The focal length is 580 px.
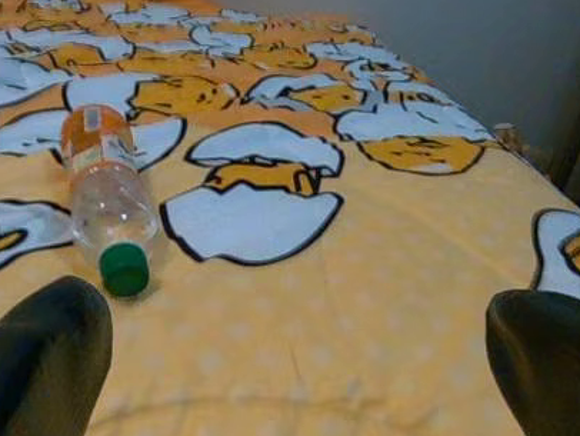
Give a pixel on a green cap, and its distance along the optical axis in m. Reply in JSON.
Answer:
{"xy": [125, 270], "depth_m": 0.308}

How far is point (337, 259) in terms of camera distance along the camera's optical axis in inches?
14.66

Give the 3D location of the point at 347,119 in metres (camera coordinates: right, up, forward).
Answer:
(0.059, 0.101, 0.616)

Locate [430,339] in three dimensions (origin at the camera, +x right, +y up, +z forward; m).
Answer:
(0.075, -0.066, 0.313)

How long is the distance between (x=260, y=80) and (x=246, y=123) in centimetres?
18.1

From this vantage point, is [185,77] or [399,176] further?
[185,77]

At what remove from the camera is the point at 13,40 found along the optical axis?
2.713ft

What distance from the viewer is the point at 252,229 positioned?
39.3cm

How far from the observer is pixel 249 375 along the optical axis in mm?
274

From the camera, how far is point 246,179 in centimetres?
45.9

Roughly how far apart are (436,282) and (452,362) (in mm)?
72

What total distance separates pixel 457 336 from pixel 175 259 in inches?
6.71

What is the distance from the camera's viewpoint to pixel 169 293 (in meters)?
0.322

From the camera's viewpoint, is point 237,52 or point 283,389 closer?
point 283,389

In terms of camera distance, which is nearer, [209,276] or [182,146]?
[209,276]

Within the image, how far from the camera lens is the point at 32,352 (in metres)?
0.069

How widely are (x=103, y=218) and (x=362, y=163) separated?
230 millimetres

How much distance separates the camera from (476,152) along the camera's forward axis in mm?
567
